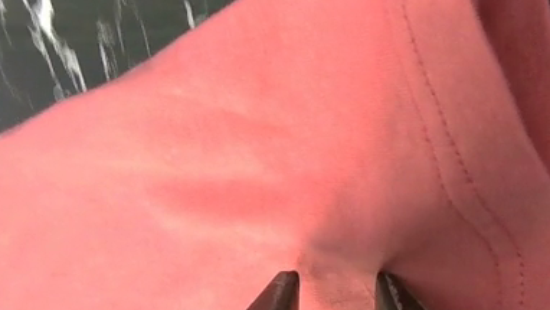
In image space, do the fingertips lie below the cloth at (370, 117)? Yes.
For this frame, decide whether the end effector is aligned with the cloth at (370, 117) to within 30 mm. No.
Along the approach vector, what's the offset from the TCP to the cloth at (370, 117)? 16 mm.
